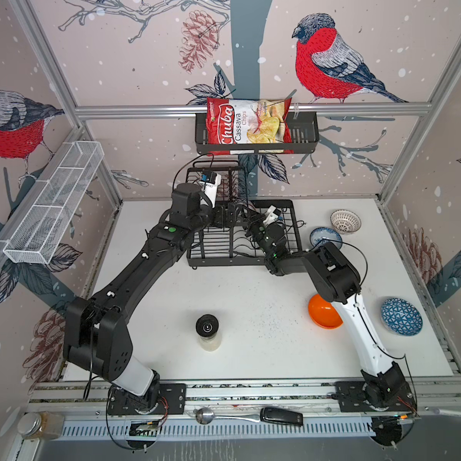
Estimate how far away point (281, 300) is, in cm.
93.0
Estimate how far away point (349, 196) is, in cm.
130.2
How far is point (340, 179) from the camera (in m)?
1.237
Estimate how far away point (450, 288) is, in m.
0.894
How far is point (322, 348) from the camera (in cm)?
83.1
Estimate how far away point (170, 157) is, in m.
1.142
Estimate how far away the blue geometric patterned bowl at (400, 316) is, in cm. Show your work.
True size: about 9.5 cm
Edges: (390, 327), (411, 305)
Size in the image = sqrt((411 - 390)^2 + (327 - 305)^2) = 30 px
Focal length: about 280 px
Distance = focal length * true size / size in the image = 280 * 9.5 / 30 = 88.7 cm
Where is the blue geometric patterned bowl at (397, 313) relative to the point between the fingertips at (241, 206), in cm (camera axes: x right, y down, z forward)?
49.2, 34.7, -13.3
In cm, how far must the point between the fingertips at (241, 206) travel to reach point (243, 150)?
20.6
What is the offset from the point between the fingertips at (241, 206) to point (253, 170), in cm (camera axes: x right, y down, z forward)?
5.6, -16.6, 17.7
